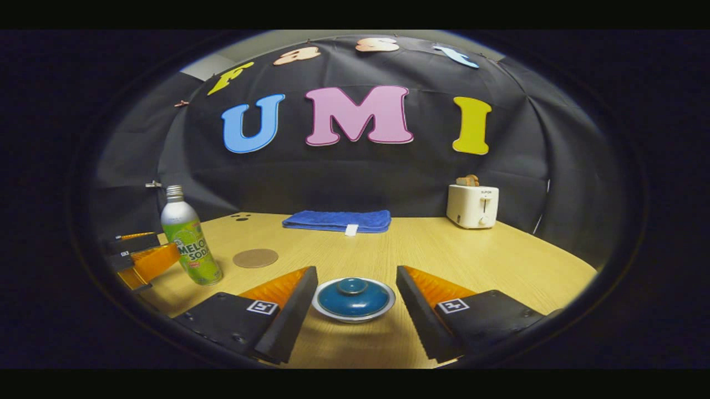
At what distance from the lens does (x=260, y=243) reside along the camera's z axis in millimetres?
363

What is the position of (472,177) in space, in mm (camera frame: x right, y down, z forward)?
(397, -136, 449)

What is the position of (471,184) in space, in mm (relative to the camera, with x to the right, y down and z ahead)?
(385, -106, 444)

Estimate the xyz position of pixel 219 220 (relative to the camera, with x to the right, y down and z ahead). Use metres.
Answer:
(-0.588, 0.039, 0.536)

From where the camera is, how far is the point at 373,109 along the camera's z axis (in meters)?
0.460

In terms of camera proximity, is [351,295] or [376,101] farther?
[376,101]

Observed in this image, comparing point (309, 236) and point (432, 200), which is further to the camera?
point (432, 200)

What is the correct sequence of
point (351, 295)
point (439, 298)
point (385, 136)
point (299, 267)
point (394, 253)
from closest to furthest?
point (439, 298) → point (351, 295) → point (299, 267) → point (394, 253) → point (385, 136)

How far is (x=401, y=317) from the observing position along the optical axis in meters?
0.146

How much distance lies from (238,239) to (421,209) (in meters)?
0.636

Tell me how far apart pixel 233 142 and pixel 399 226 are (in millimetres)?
757

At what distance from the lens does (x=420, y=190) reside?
583 millimetres

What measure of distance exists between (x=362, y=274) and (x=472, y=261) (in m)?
0.222

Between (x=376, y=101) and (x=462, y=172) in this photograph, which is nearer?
(x=376, y=101)

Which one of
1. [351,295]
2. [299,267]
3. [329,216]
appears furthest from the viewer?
[329,216]

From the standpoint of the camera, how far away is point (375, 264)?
29.7 cm

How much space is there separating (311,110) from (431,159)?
1.553 ft

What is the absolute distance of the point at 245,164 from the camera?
0.567 m

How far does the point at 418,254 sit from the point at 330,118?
1.763ft

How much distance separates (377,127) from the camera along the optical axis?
1.616 ft

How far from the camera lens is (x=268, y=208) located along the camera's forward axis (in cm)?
66.1

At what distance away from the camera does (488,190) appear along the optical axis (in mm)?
370

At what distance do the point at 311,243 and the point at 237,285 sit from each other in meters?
0.228
